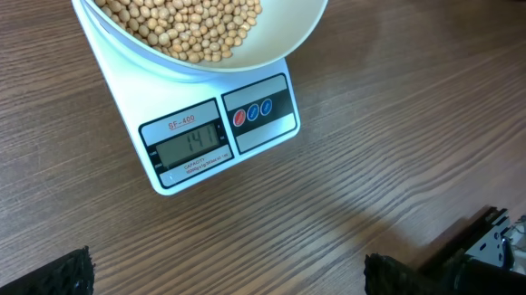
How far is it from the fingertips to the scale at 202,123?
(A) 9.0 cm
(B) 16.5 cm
B
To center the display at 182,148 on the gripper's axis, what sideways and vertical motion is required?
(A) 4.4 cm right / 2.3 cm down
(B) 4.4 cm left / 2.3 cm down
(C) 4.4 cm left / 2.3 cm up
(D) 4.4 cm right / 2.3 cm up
B
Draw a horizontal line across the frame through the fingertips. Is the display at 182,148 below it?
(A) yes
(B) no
B
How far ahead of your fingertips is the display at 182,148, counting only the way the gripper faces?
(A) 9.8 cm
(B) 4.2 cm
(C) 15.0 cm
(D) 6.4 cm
C
